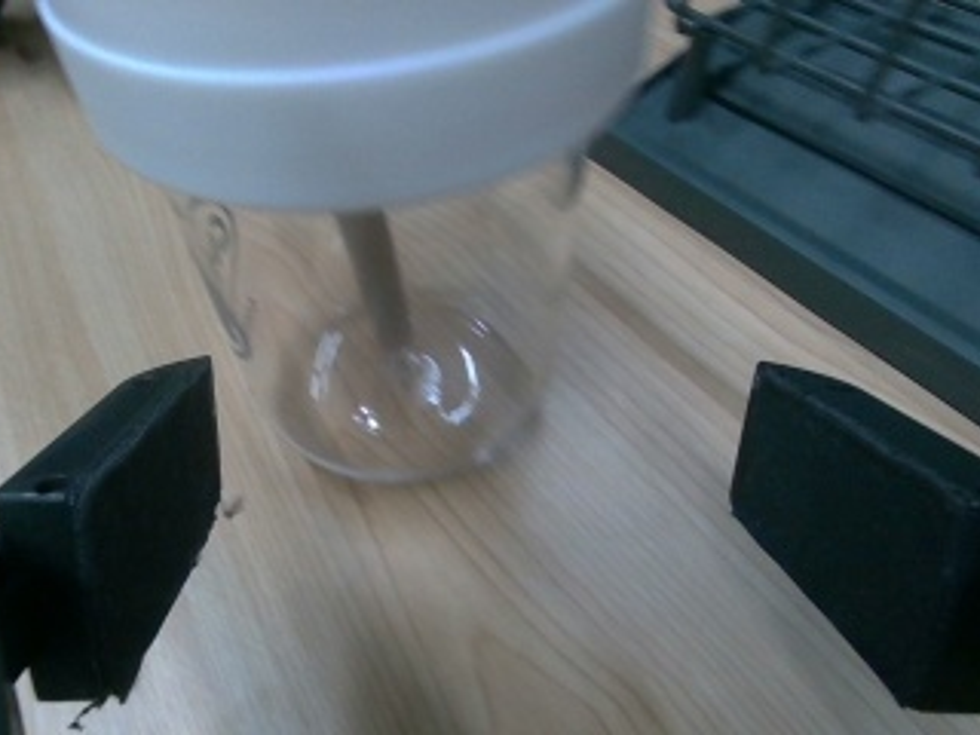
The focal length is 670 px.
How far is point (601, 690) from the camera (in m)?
0.12
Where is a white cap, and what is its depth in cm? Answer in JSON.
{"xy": [341, 105], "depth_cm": 7.0}
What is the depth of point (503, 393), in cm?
14.1
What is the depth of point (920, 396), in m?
0.16
